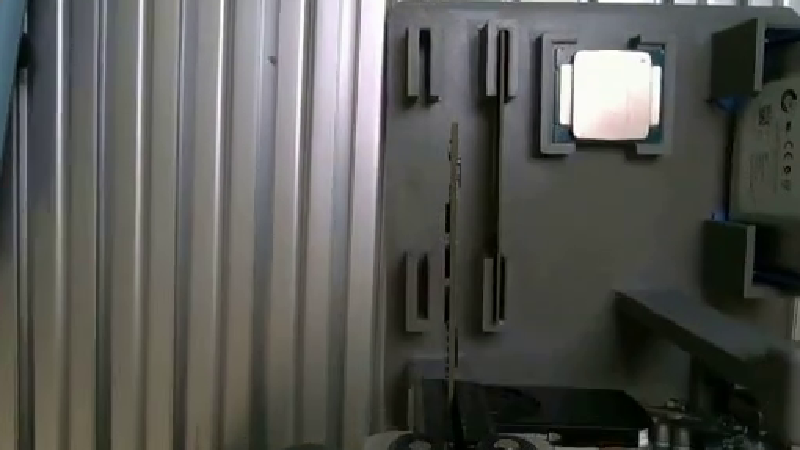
- i need the depth for the square silver processor chip at (609, 88)
Give it in cm.
- approximately 29 cm
- Before I do anything, I need to know how wide the square silver processor chip at (609, 88) is. Give it in cm.
- approximately 5 cm
